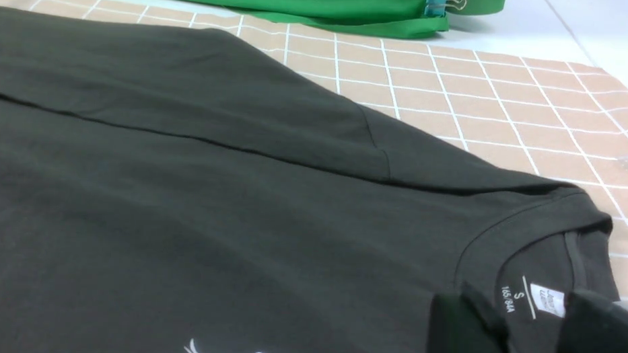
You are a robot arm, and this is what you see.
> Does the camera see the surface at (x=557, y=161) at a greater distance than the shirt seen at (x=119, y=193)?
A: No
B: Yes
B
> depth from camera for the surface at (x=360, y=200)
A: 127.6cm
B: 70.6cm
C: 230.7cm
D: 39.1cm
D
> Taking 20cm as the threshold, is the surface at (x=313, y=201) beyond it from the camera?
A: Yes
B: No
A
